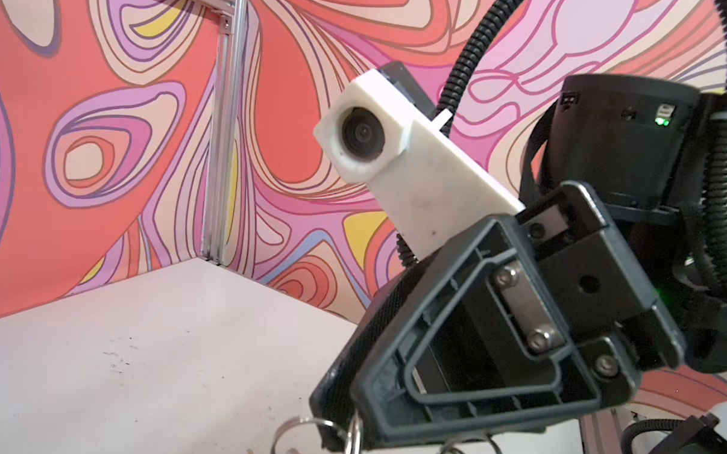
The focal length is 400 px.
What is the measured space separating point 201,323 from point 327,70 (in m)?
0.446

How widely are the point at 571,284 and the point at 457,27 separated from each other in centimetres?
56.6

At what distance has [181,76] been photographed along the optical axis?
0.712 metres

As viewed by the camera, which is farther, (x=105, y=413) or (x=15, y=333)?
(x=15, y=333)

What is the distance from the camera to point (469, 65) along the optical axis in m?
0.174

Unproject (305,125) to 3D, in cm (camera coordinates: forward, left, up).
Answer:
(74.9, 10.7, 17.1)

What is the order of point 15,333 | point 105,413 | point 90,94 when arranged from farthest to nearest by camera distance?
point 90,94 → point 15,333 → point 105,413

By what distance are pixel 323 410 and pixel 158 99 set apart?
712mm

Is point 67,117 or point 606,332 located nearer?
point 606,332

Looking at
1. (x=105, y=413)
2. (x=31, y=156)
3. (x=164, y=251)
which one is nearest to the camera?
(x=105, y=413)

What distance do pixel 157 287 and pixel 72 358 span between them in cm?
20.6

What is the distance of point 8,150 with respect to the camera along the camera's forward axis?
49.9cm

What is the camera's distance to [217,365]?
0.497 meters

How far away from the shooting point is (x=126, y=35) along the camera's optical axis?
611mm

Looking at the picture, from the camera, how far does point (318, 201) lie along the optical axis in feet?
2.499

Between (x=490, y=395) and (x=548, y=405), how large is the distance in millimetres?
21

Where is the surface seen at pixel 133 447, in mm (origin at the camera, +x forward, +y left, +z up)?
(356, 217, -195)

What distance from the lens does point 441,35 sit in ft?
2.081

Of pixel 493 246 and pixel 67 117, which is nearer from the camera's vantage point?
pixel 493 246

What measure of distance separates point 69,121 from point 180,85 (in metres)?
0.205

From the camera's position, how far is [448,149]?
0.523 ft

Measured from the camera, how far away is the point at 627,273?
0.441ft

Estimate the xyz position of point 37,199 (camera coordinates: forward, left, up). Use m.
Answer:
(0.538, 0.453, 0.036)
